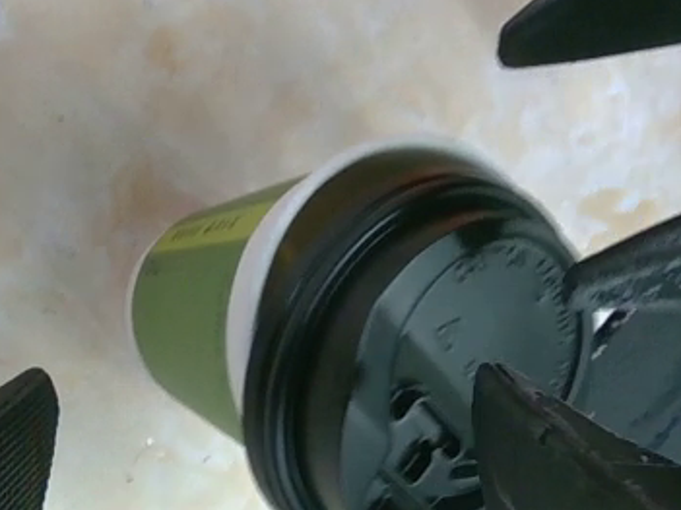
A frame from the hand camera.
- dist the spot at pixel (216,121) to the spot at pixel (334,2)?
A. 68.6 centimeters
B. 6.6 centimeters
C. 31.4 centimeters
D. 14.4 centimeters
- B
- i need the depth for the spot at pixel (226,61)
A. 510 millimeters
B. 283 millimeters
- B
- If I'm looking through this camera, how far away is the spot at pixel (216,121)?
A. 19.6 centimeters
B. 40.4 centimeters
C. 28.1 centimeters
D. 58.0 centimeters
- C
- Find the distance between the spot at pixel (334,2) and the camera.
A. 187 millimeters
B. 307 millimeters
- B
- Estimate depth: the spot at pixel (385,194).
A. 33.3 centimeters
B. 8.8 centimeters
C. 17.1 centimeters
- C
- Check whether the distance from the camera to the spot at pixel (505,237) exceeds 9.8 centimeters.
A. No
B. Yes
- B
